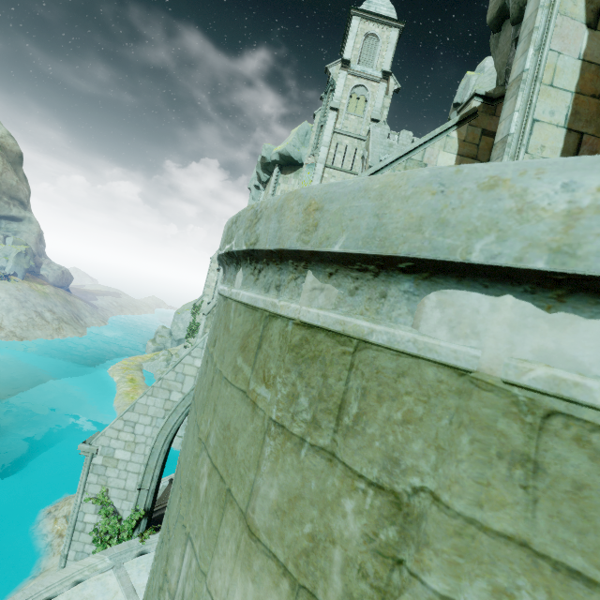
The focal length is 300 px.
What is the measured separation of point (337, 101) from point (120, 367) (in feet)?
122

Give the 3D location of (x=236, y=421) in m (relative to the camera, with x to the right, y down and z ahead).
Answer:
(-0.29, 0.55, 1.37)

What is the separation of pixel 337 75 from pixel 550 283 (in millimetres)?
37426

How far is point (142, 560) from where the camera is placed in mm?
7895

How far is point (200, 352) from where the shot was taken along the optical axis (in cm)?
936

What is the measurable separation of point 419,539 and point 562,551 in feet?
0.94

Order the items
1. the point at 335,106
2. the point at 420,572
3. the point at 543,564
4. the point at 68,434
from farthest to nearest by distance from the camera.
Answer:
the point at 335,106
the point at 68,434
the point at 420,572
the point at 543,564

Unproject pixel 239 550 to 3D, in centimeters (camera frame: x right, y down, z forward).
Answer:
(-23, 95, 114)

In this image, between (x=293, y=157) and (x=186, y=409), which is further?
(x=293, y=157)

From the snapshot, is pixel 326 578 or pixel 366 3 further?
pixel 366 3

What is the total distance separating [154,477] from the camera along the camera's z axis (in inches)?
368

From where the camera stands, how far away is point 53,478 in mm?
16906

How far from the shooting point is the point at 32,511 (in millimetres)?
14539

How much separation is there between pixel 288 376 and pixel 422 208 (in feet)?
2.38

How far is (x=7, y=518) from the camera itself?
1394cm

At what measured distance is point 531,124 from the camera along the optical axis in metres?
5.54

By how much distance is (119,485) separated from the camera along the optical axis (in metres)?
9.23

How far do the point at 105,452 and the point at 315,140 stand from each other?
3022 cm

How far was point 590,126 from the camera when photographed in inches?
223

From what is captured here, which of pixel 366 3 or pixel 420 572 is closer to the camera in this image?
pixel 420 572

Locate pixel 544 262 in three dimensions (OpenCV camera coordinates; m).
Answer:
(0.52, -0.08, 0.64)

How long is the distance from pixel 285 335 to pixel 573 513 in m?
0.91

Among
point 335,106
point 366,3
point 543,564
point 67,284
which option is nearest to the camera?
point 543,564
